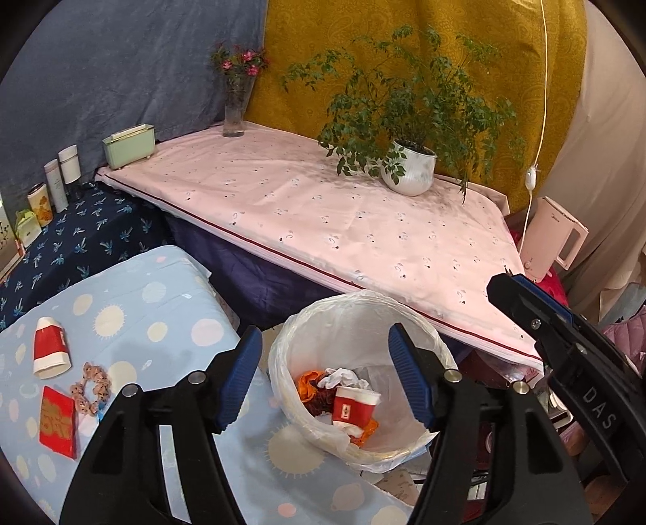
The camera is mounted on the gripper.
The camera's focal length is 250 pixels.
Report the depth value at the blue dotted cloth at (162, 323). (in mm) Use a full sentence. If it isn't there, say "absent".
Answer: The scene depth at the blue dotted cloth at (162, 323) is 298 millimetres.
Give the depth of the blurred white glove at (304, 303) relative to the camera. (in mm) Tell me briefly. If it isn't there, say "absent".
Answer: absent
Give a pixel on the green box, and its distance along the optical axis in mm. If it isn't there, say "absent".
Answer: (129, 145), 566 millimetres
Which of the surface at (375, 339) and the flower vase at (234, 109) is the camera farther from? Use a full sentence. If it isn't there, say "absent".
Answer: In terms of distance to the camera, between the surface at (375, 339) and the flower vase at (234, 109) the larger belongs to the flower vase at (234, 109).
